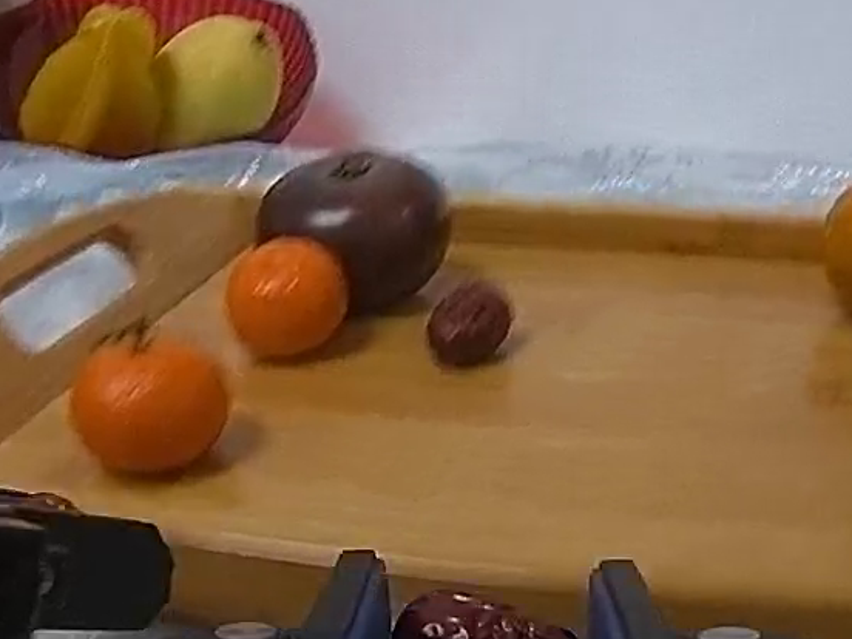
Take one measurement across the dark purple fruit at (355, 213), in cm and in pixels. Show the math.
Actual span ≈ 5.7 cm
Edge pixels: (298, 166), (431, 275)
Span in the image = √((431 - 298)² + (275 - 166)²) = 172 px
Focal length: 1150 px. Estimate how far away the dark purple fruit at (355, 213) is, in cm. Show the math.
Distance from the camera = focal length · actual span / span in the image = 1150 · 5.7 / 172 = 38.1 cm
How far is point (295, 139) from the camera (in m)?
0.82
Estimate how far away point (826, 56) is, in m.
0.73
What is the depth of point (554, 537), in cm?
24.6
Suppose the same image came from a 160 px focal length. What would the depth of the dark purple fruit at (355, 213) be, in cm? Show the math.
Distance from the camera = focal length · actual span / span in the image = 160 · 5.7 / 172 = 5.3 cm
